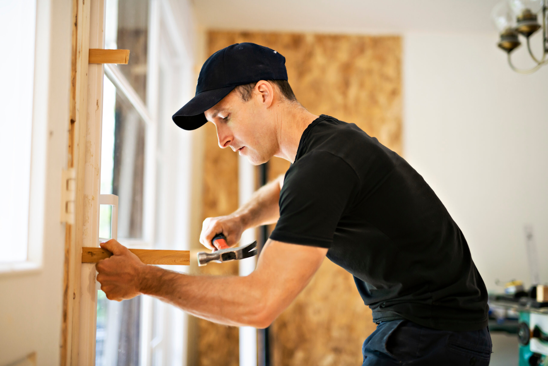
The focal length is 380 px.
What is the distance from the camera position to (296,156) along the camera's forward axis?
40.4 inches

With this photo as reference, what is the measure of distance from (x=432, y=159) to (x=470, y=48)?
1.13 m

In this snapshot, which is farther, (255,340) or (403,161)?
(255,340)

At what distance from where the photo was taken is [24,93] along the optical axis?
0.77 meters

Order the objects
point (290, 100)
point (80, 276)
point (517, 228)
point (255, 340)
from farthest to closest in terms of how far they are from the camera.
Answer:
1. point (517, 228)
2. point (255, 340)
3. point (290, 100)
4. point (80, 276)

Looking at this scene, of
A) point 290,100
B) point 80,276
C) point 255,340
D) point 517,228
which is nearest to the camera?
point 80,276

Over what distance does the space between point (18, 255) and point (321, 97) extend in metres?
3.00

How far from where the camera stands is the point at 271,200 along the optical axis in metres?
1.50

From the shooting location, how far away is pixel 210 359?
310 cm

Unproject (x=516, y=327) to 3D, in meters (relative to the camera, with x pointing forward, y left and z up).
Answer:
(2.84, -1.80, -1.07)

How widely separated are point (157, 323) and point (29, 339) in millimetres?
1754

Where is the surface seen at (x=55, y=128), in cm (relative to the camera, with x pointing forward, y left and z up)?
(81, 46, 12)

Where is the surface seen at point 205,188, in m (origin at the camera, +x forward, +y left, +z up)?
(3.29, 0.59, -0.05)

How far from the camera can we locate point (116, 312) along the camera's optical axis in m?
1.51

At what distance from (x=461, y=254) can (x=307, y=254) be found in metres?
0.47

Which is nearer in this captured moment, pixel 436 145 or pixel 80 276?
pixel 80 276

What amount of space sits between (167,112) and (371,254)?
2.08 metres

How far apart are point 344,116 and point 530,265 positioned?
1.98m

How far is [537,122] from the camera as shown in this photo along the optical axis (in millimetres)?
3551

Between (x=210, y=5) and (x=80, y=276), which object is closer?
(x=80, y=276)

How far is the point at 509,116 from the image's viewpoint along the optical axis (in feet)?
11.7

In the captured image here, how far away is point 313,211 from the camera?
77cm

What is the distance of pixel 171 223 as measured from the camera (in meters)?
2.62
